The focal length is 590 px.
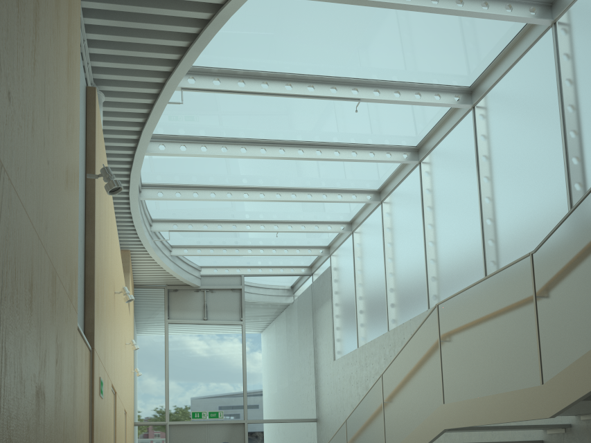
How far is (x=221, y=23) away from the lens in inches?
249

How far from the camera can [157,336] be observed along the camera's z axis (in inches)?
588

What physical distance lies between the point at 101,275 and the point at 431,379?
3.28m

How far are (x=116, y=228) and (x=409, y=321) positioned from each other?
5.09 meters

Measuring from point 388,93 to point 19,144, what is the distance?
7.01 meters

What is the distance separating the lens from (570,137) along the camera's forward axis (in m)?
6.69

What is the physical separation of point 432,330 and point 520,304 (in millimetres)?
1481

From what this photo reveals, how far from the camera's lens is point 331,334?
14.3 metres

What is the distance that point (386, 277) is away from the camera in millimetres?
11330

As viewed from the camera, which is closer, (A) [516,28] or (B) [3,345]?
(B) [3,345]

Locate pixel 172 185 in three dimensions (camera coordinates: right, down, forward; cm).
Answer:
(-215, -58, 1093)

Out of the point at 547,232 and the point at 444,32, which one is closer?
the point at 547,232

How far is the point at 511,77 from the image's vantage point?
7999 millimetres

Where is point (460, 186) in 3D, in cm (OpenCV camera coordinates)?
(240, -48, 893)

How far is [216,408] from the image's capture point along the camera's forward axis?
14.6 m

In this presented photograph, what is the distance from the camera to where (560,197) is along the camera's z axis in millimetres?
6684

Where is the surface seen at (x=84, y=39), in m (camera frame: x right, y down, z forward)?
(-2.01, -1.66, 6.41)

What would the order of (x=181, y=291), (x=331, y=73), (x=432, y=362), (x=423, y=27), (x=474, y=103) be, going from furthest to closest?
1. (x=181, y=291)
2. (x=474, y=103)
3. (x=331, y=73)
4. (x=423, y=27)
5. (x=432, y=362)

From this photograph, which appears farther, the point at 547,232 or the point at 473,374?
the point at 547,232

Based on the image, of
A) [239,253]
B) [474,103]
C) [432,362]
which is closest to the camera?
[432,362]

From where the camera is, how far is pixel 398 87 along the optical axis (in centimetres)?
862

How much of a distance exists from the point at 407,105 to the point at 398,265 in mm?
2913

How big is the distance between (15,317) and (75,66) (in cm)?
220
